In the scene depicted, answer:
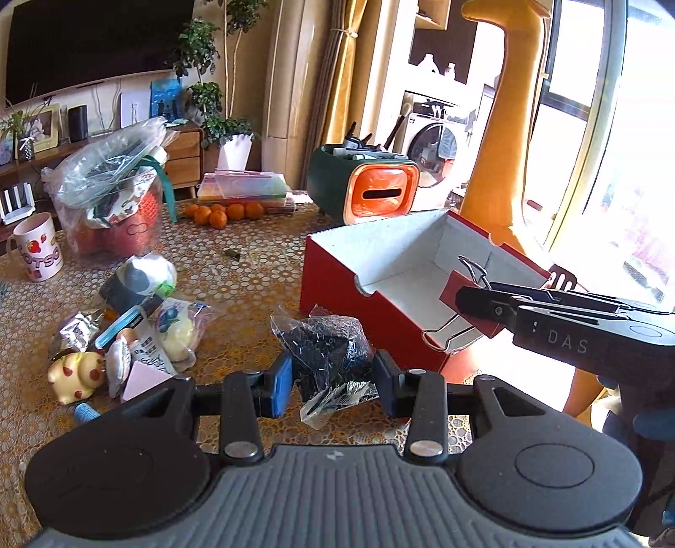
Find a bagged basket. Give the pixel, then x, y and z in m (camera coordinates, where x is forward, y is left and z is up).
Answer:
[114,198], at (0.396, 0.343, 0.130)

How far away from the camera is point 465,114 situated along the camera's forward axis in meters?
1.966

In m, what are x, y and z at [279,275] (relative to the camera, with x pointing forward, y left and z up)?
(0.471, 0.081, 0.009)

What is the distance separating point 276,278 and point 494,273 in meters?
0.336

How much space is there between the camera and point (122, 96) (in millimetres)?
1327

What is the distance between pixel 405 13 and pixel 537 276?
5.525 feet

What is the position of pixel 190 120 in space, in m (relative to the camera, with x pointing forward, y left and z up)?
(1.568, 0.854, 0.955)

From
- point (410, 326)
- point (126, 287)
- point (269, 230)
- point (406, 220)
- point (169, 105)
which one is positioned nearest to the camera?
point (410, 326)

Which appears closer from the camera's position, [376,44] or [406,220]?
[406,220]

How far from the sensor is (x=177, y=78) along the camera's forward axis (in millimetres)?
1345

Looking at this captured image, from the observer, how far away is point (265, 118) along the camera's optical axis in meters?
1.671

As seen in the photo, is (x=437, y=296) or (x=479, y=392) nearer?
(x=479, y=392)

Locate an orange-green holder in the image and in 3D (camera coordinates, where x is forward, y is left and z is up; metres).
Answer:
[367, 192], at (0.567, -0.062, 0.165)

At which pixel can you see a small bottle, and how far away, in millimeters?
(84, 411), 209 millimeters

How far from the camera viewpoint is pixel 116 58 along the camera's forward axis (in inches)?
43.61

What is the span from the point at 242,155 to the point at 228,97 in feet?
1.240

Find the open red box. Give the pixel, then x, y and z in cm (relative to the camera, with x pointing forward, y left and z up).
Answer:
(337, 270), at (32.2, -0.4, 1.1)

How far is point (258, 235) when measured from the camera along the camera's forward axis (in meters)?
0.559

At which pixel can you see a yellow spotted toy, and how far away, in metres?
(75, 374), 0.223 metres

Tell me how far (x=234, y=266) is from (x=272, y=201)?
0.205m

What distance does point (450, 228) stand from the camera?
50.3 centimetres

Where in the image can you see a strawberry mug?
(36, 247)

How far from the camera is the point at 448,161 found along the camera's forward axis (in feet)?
6.947
